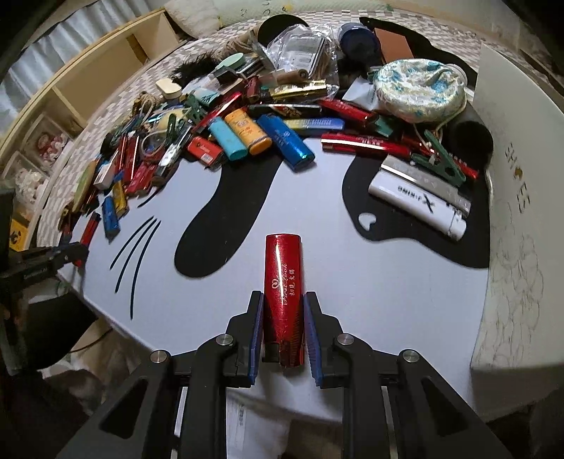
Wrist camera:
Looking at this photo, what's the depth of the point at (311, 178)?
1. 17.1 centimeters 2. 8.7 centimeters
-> 1.
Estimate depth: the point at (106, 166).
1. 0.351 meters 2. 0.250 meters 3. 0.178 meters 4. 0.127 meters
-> 2.
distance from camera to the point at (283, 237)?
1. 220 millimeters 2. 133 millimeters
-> 2.
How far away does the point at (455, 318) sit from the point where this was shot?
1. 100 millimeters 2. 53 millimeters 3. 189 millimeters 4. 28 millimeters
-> 1.
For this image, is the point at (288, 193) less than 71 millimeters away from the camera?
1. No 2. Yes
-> 1.
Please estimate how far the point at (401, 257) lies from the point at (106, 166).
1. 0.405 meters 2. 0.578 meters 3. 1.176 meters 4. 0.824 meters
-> 1.
